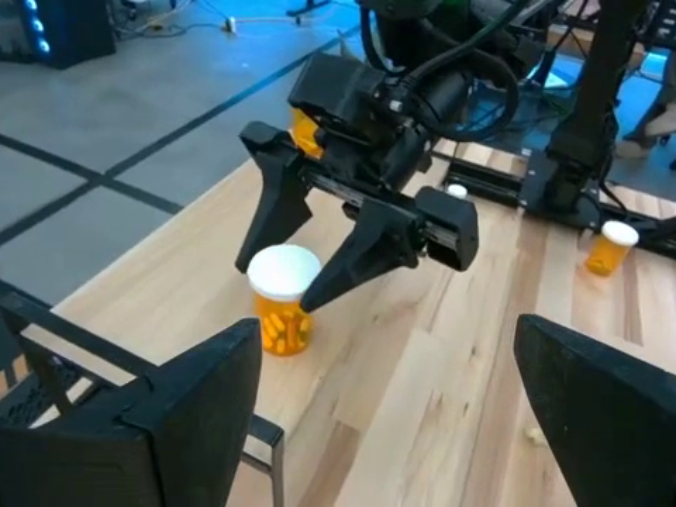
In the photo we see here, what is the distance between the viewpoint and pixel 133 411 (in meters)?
0.06

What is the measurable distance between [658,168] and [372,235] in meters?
3.24

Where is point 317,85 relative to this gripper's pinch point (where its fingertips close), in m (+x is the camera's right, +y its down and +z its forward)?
(-0.024, -0.116, 0.152)

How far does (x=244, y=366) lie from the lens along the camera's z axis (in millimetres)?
92

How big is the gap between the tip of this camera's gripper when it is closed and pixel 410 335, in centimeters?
43.1

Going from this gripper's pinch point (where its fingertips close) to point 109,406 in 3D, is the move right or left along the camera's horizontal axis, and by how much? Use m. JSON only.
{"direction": "left", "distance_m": 0.045}

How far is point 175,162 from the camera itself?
232.3cm

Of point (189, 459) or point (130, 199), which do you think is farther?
point (130, 199)

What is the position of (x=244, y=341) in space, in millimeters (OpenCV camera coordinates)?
(-19, 18, 91)

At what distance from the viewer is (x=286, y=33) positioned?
4.01 metres

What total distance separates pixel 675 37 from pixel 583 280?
6.369 ft

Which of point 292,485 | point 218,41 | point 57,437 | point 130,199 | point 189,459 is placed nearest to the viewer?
point 57,437

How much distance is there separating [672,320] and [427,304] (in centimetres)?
33.1

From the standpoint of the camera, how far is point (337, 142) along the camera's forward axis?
0.30 meters

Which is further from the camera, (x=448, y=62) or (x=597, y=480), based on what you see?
(x=448, y=62)

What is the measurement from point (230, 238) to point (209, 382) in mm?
334

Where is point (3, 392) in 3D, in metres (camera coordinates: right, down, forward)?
(-0.962, 0.399, 1.313)

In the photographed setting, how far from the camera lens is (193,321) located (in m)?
0.33

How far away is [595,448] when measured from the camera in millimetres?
76

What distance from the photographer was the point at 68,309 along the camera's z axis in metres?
0.33

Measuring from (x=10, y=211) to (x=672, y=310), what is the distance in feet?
7.45

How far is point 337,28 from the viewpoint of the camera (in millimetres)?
4232

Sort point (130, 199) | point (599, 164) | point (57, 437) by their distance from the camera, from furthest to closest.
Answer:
1. point (130, 199)
2. point (599, 164)
3. point (57, 437)

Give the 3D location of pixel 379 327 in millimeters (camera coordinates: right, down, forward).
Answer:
(49, 87, 532)

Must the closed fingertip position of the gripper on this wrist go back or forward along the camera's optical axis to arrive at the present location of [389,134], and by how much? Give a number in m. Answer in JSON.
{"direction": "forward", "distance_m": 0.174}

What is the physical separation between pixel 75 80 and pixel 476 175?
3022 millimetres
